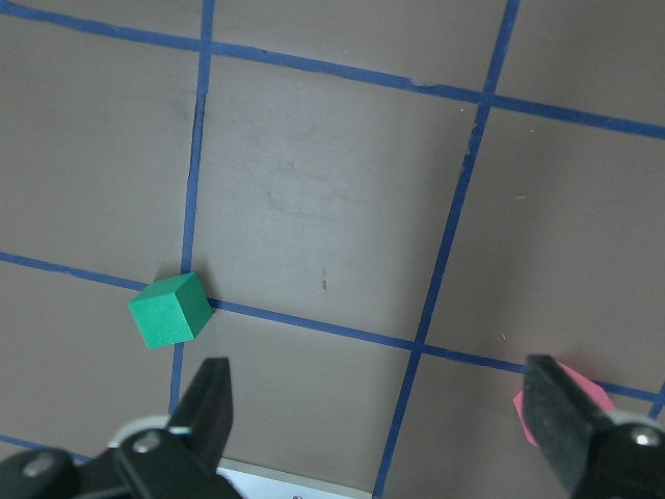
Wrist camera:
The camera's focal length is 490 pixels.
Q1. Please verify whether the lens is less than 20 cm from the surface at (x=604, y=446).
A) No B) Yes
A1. B

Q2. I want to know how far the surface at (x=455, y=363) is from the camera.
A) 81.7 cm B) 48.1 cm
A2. B

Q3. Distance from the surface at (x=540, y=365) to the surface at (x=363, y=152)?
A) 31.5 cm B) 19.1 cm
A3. A

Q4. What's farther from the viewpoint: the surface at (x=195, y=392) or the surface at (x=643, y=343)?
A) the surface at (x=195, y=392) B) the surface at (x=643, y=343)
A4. B

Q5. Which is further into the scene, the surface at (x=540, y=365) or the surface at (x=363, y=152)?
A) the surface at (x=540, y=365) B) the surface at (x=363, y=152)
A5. B

